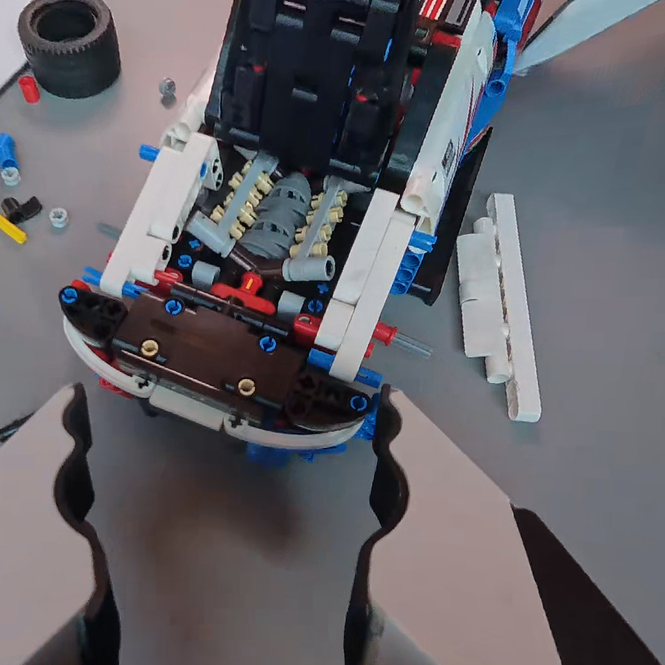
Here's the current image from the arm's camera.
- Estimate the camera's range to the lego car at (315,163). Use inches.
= 7.0
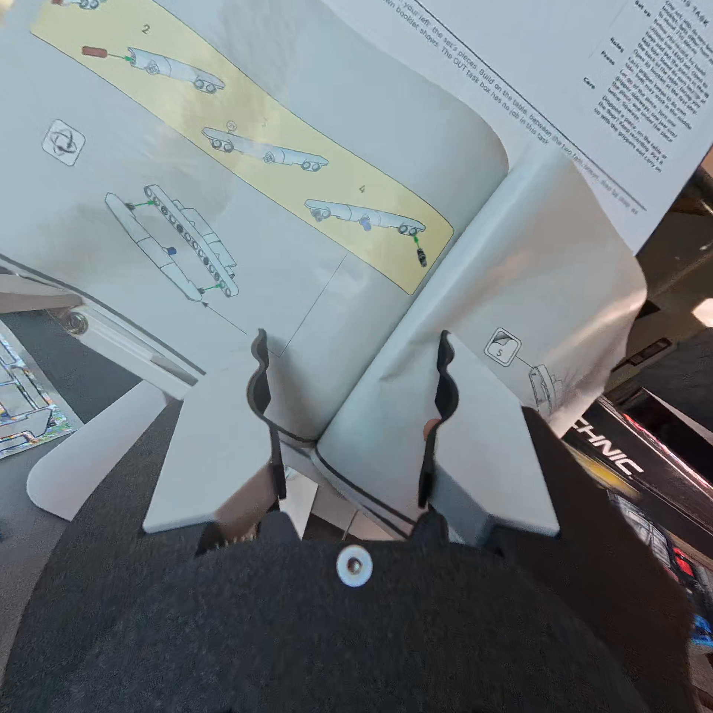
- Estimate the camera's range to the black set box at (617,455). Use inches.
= 11.7
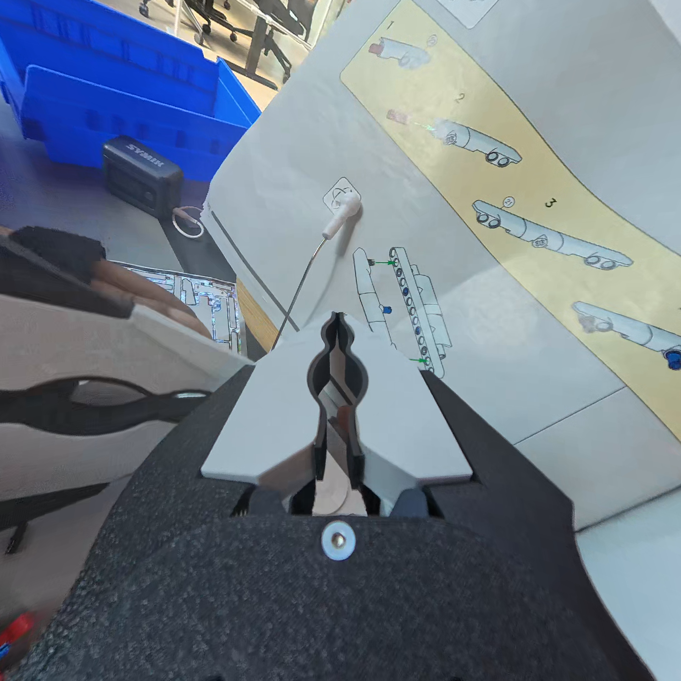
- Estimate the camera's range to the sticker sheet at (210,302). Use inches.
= 13.6
